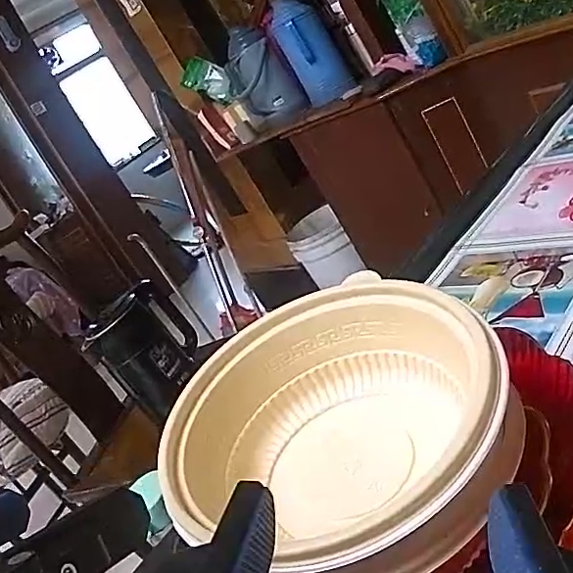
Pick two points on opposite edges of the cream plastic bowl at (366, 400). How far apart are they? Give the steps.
Real span ≈ 13.9 cm
Opposite edges: (179, 530), (505, 360)
Span in the image = √((505 - 179)² + (530 - 360)²) = 368 px
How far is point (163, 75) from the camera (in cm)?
205.5
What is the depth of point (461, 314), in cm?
24.5
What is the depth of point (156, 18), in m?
1.888
